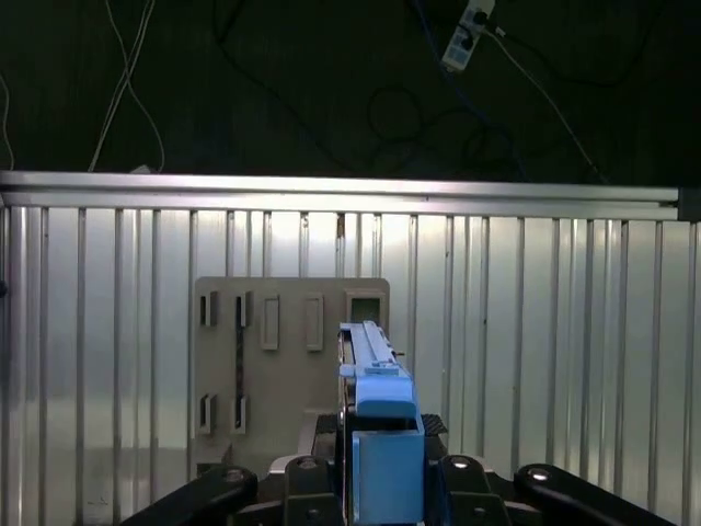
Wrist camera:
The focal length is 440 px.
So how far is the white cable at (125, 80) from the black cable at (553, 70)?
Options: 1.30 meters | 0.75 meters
1.30 meters

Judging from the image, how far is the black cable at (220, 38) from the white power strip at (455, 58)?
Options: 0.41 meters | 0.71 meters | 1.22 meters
0.71 meters

